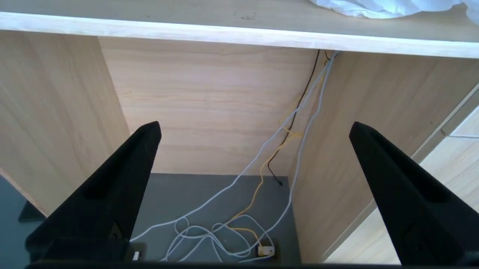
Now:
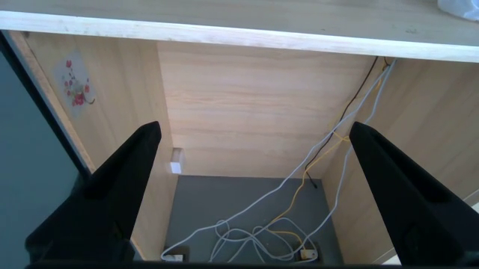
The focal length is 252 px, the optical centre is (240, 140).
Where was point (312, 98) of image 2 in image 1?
[263, 94]
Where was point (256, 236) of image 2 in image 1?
[214, 233]
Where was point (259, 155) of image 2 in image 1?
[220, 152]
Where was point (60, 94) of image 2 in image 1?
out of view
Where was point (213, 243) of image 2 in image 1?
[170, 240]
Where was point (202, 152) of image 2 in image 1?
[163, 149]
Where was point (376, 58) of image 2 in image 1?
[318, 53]
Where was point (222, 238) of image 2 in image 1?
[180, 235]
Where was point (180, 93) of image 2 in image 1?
[131, 90]
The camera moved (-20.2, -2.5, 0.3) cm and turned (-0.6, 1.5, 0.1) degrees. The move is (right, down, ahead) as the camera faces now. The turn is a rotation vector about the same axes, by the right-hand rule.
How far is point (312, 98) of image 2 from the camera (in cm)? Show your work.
In image 1: (263, 94)
Lens distortion: small
Without the rotation = (263, 94) rotated by (0.6, -1.5, -0.1) degrees = (256, 91)
Parallax in x = 256 − 312 = -56 px
Pixels from centre = 256 − 240 = 16 px
Depth = (focal length × move right − pixels from centre × move ahead) ÷ parallax = (252 × (-20.2) − 16 × 0.3) ÷ (-56) = (-5090.4 − 4.8) ÷ (-56) = -5095.2 ÷ (-56) = 91.0 cm
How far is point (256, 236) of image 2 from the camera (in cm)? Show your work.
In image 1: (214, 233)
Lens distortion: small
Without the rotation = (214, 233) rotated by (0.6, -1.5, -0.1) degrees = (208, 230)
Parallax in x = 208 − 256 = -48 px
Pixels from centre = 208 − 240 = -32 px
Depth = (focal length × move right − pixels from centre × move ahead) ÷ parallax = (252 × (-20.2) − (-32) × 0.3) ÷ (-48) = (-5090.4 − (-9.6)) ÷ (-48) = -5080.8 ÷ (-48) = 105.9 cm
